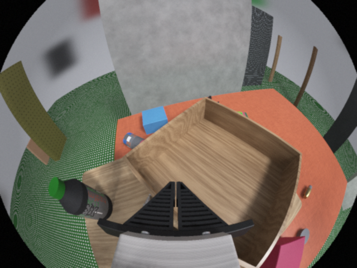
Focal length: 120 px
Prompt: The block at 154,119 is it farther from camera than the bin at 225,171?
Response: yep

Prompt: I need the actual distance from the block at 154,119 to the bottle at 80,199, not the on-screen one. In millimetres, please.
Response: 224 millimetres

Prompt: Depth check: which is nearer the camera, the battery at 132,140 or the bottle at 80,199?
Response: the bottle

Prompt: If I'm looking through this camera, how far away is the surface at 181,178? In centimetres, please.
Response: 20.9 centimetres

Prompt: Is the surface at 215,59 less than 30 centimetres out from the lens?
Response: nope

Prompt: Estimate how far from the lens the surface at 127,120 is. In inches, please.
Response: 13.3 inches

